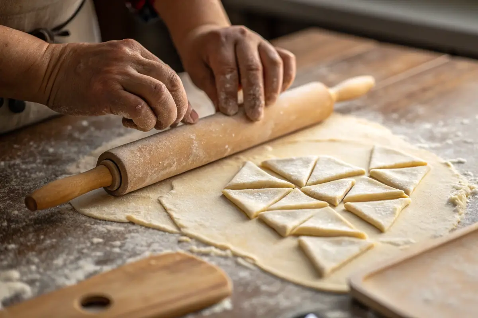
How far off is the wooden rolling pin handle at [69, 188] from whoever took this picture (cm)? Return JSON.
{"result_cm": 73.2}
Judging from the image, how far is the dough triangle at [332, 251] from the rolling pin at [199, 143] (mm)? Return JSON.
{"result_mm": 204}
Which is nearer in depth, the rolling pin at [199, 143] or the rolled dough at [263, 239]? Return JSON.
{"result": "rolled dough"}
